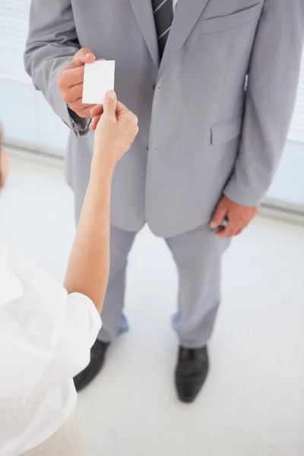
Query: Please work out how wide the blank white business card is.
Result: 0.06 metres
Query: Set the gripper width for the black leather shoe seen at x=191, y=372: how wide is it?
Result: 0.09 metres
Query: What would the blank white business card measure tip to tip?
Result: 0.09 metres
